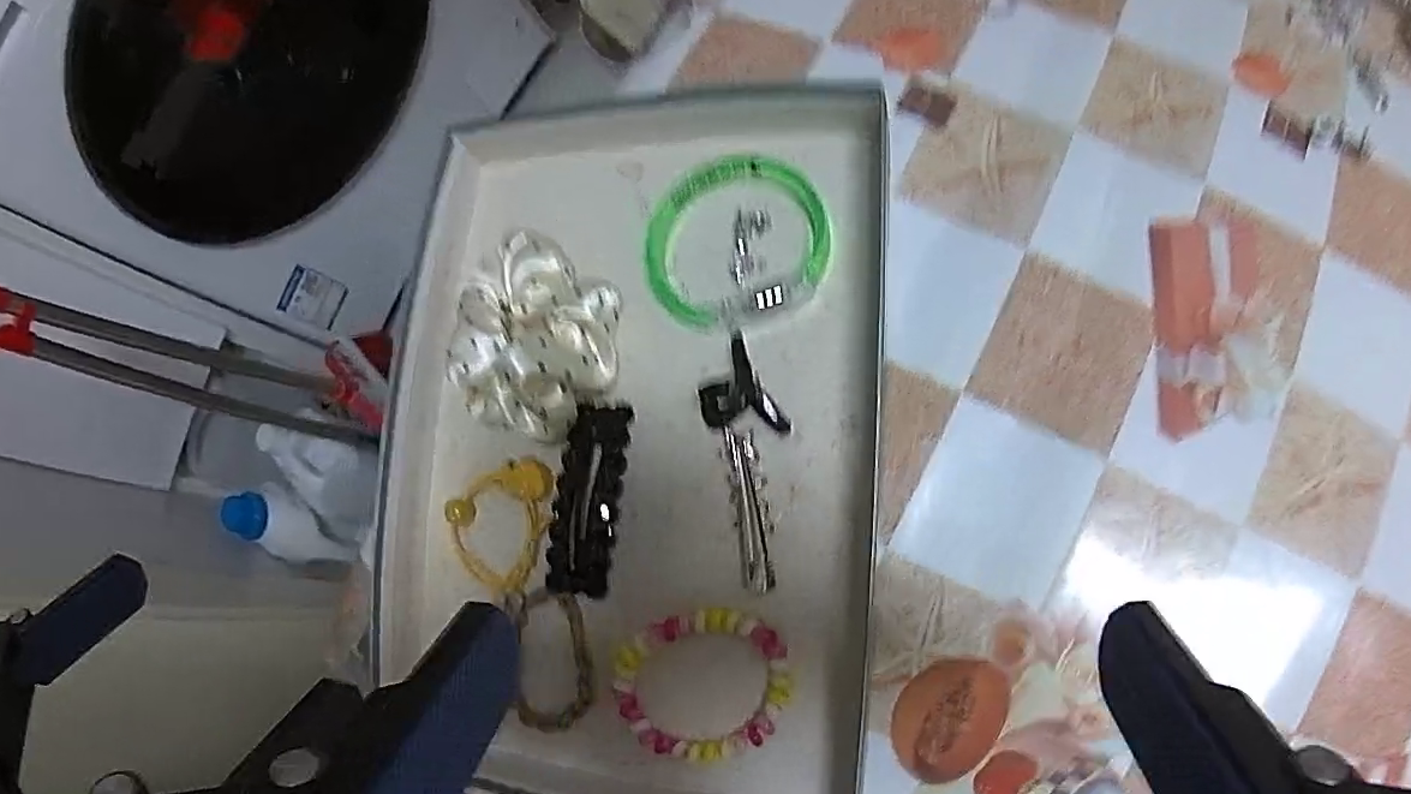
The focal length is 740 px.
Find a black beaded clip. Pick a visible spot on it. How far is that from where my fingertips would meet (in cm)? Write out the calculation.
Where the fingertips would meet: pixel (812, 610), depth: about 12.9 cm
Black beaded clip: pixel (587, 495), depth: about 28.7 cm
Ahead = object depth - fingertip depth = 28.7 - 12.9 = 15.8 cm
Right of the fingertips: about -8.9 cm
Down from the fingertips: about -0.1 cm
Distance = sqrt(ahead^2 + right^2 + down^2) = sqrt(15.8^2 + (-8.9)^2 + (-0.1)^2) = 18.1 cm
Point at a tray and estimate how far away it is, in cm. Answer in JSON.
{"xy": [581, 180], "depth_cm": 33.1}
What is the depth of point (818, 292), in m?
0.30
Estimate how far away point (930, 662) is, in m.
0.27
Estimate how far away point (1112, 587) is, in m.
0.26
